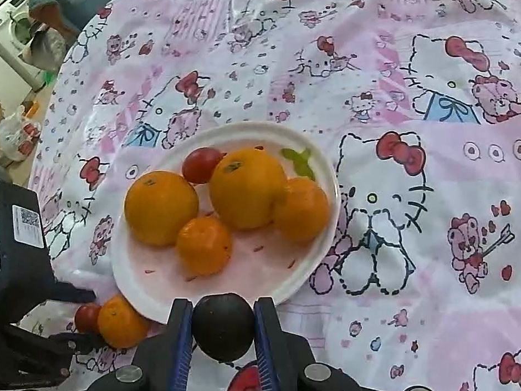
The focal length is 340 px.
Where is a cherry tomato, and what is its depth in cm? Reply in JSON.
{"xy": [198, 167], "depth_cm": 28.8}
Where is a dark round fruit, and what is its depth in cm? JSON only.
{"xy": [223, 325], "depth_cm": 11.3}
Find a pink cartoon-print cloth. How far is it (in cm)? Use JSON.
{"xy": [487, 87], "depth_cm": 21.9}
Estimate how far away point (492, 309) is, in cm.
16.2
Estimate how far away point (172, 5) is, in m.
0.498
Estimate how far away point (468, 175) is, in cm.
20.1
